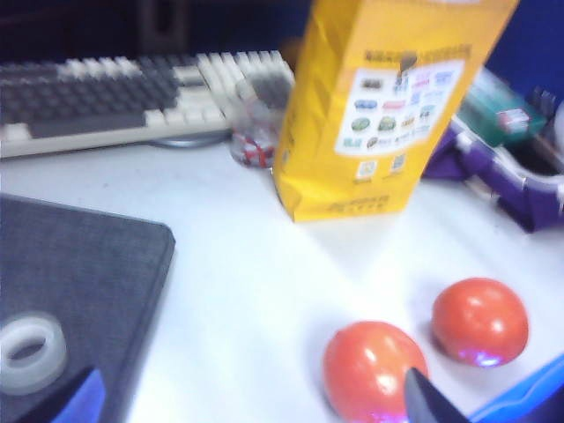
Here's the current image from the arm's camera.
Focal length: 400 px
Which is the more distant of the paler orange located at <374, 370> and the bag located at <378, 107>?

The bag is deeper.

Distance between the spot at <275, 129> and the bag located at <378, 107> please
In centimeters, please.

Straight line: 16.0 cm.

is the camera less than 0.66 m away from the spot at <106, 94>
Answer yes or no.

yes

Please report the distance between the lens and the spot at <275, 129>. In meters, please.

About 0.478 m.

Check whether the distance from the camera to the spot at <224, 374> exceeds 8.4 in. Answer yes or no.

yes

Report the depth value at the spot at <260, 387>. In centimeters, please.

Roughly 31.5 cm from the viewpoint.

